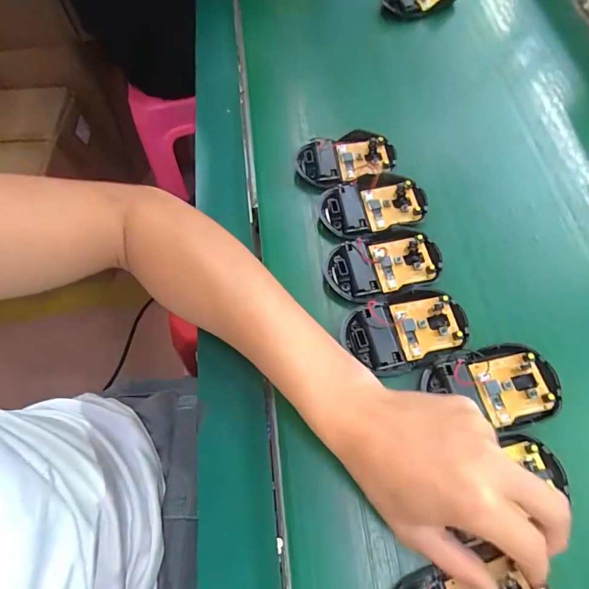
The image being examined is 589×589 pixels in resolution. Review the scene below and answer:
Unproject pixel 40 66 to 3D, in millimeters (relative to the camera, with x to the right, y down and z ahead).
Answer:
(-675, -606, 1058)

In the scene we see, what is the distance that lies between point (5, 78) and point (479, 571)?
4.734ft

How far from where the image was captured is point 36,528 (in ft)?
0.844

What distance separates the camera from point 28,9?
948 mm

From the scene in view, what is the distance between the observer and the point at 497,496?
187mm

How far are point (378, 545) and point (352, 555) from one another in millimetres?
18

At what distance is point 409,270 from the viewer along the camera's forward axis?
33.2 cm

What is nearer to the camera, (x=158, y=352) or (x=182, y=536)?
(x=182, y=536)

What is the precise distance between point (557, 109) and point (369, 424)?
0.397m

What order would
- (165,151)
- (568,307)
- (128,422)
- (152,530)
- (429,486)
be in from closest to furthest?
(429,486) < (568,307) < (152,530) < (128,422) < (165,151)

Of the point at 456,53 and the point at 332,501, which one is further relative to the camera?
the point at 456,53

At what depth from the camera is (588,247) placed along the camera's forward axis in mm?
341

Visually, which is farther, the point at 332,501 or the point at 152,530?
the point at 152,530

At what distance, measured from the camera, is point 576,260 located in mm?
341

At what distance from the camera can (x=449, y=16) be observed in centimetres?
50.7

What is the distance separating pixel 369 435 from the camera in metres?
0.222

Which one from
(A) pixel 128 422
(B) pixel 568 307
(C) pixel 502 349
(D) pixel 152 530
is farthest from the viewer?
(A) pixel 128 422

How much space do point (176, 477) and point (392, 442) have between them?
29.1cm

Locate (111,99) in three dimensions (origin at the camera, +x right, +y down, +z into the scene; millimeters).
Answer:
(-512, -546, 1113)

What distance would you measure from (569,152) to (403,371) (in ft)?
0.939

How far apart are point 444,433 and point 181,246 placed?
209mm

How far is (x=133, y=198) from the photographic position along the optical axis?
300mm

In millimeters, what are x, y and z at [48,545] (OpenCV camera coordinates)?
(-166, 170, 269)
